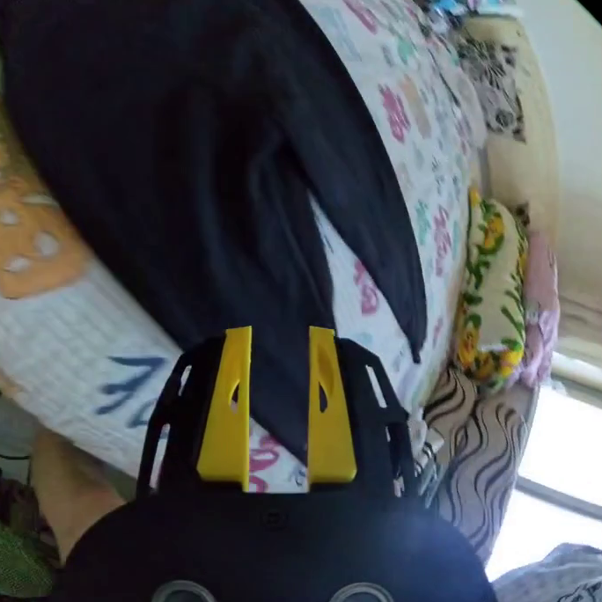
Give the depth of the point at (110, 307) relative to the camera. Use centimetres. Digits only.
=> 13.6
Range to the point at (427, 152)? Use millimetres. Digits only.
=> 501
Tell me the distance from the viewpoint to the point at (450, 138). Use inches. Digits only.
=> 27.2
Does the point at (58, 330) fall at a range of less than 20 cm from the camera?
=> yes
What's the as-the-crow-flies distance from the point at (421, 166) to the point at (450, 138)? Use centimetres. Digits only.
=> 44.8
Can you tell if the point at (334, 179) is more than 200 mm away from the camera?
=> yes
